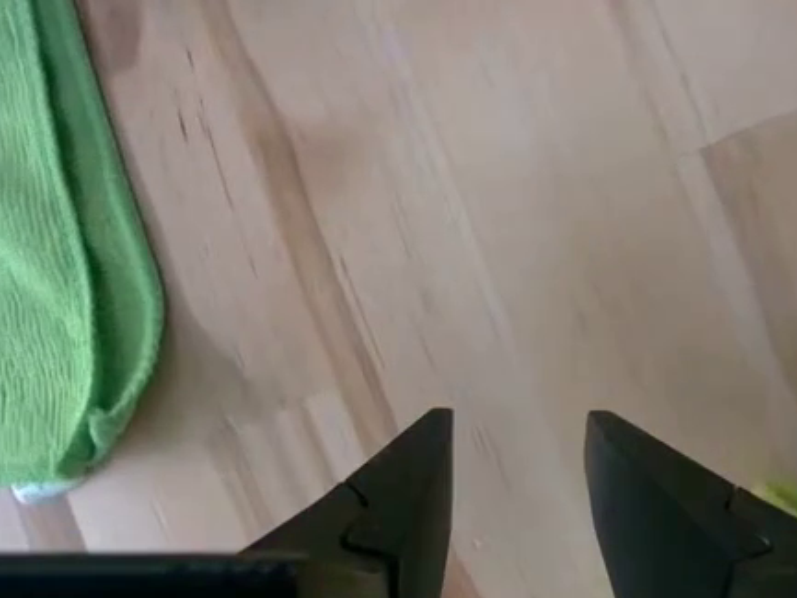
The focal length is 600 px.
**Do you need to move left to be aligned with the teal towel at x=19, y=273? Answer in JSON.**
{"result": true}

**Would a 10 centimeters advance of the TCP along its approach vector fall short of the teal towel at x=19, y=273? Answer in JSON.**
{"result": false}

